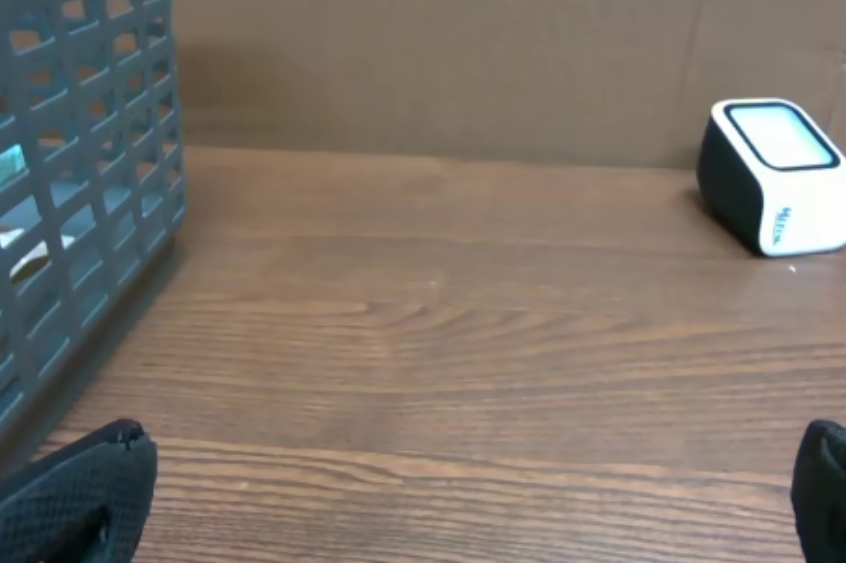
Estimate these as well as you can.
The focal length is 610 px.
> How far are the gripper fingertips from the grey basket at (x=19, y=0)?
approx 25.4 cm
